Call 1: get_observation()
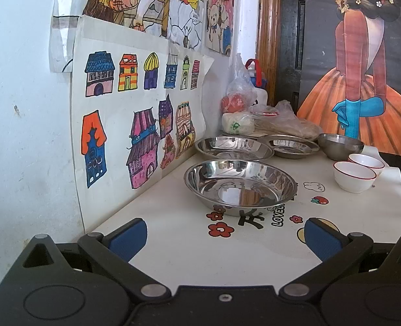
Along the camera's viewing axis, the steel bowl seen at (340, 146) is 51.3 cm out.
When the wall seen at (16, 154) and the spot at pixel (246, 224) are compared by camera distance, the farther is the spot at pixel (246, 224).
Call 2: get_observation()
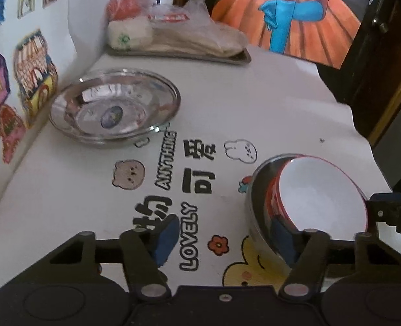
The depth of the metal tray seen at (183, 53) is 44.8 cm.
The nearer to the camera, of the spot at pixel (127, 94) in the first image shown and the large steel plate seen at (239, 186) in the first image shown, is the spot at pixel (127, 94) in the first image shown.
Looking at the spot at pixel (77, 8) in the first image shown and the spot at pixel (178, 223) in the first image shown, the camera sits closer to the spot at pixel (77, 8) in the first image shown.
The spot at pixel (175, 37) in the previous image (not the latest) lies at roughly 38.4 cm from the camera.
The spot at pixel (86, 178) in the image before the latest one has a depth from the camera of 25.2 cm.
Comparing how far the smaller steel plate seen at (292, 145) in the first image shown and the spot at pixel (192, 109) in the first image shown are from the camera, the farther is the smaller steel plate seen at (292, 145) in the first image shown.
